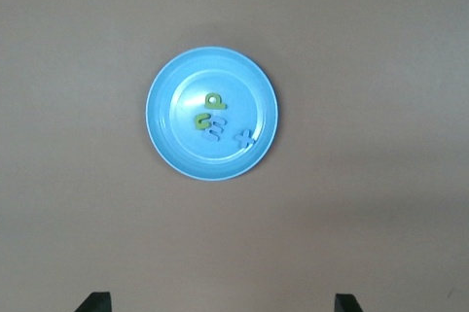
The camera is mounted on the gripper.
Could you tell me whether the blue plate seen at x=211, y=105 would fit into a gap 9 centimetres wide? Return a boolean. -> False
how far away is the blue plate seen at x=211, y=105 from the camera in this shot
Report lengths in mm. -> 581
